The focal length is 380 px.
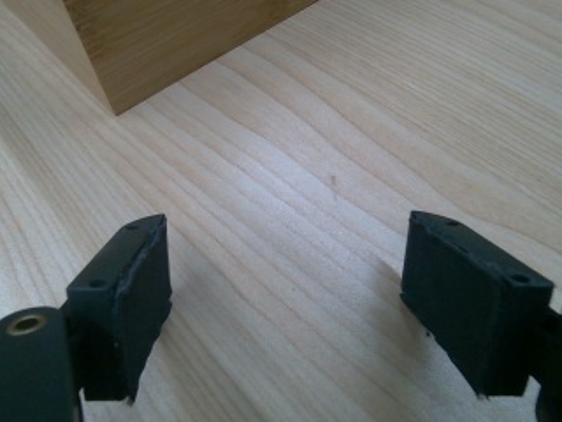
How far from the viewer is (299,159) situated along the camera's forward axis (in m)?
0.129

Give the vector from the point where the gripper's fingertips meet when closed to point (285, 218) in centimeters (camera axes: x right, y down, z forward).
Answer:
(0.0, -0.4, 0.4)

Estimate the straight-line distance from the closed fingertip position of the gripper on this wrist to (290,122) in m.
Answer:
0.046

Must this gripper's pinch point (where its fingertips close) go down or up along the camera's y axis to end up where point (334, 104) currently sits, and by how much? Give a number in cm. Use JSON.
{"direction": "up", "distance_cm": 4.6}

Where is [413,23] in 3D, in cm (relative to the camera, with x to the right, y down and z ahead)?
(5.7, -8.1, 16.9)

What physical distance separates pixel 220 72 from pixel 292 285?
0.091 meters

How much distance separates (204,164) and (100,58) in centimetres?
4.7

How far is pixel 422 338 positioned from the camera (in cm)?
10.1

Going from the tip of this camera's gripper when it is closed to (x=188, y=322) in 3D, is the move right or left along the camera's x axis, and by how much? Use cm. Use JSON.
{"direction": "left", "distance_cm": 2.5}

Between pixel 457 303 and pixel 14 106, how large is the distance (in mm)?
160

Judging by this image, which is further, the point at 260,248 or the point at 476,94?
the point at 476,94

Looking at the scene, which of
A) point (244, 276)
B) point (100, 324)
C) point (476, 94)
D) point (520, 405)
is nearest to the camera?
point (100, 324)

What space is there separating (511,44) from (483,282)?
14.0 centimetres

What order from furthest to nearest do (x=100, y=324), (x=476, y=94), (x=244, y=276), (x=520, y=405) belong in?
(x=476, y=94), (x=244, y=276), (x=520, y=405), (x=100, y=324)

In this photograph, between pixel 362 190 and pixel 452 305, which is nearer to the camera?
pixel 452 305

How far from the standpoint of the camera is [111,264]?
6.5cm

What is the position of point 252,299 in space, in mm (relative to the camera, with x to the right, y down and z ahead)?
(-8, 24, 104)

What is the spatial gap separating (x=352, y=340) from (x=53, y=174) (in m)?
0.107

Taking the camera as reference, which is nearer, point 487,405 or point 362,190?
point 487,405

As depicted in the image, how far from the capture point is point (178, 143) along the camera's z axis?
0.431ft

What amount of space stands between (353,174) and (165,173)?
6.2 cm

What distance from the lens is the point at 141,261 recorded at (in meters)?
0.069

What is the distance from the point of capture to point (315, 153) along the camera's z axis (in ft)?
0.429

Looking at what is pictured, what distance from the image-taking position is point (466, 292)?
7.1cm

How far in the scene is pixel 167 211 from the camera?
0.117 m

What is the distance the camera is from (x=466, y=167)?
0.130 m

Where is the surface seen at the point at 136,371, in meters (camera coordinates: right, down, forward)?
(-0.026, 0.029, 0.066)
